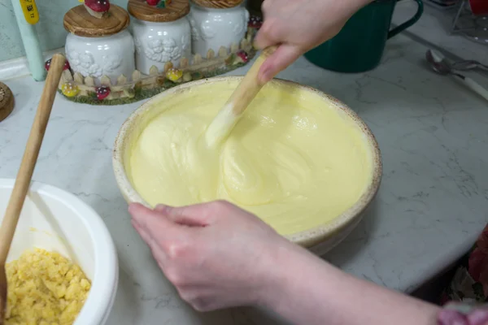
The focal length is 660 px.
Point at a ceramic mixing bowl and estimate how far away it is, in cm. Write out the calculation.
Pixel: (305, 237)
Edge pixels: (122, 125), (376, 191)
Span in pixels = sqrt((376 - 122)^2 + (191 - 125)^2) = 262 px
Real span: about 27.5 cm
Distance = focal length * real span / span in pixels = 660 * 27.5 / 262 = 69.3 cm
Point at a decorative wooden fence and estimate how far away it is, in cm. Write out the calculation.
Pixel: (154, 72)
Edge pixels: (60, 88), (250, 48)
Span in pixels = sqrt((250 - 60)^2 + (88 - 48)^2) = 194 px
Real span: about 28.2 cm
Distance = focal length * real span / span in pixels = 660 * 28.2 / 194 = 95.9 cm
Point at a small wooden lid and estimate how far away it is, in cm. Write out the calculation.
Pixel: (94, 23)
Edge pixels: (64, 23), (129, 20)
Span in pixels = sqrt((129 - 64)^2 + (23 - 20)^2) = 65 px
Real span: about 8.6 cm
Distance = focal length * real span / span in pixels = 660 * 8.6 / 65 = 87.3 cm
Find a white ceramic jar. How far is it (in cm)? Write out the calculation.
Pixel: (100, 45)
Edge pixels: (67, 12), (131, 75)
Span in pixels = sqrt((131 - 67)^2 + (75 - 12)^2) = 90 px
Real span: about 12.0 cm
Distance = focal length * real span / span in pixels = 660 * 12.0 / 90 = 88.0 cm
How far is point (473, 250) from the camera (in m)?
0.79
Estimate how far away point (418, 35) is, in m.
1.19
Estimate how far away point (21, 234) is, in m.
0.72
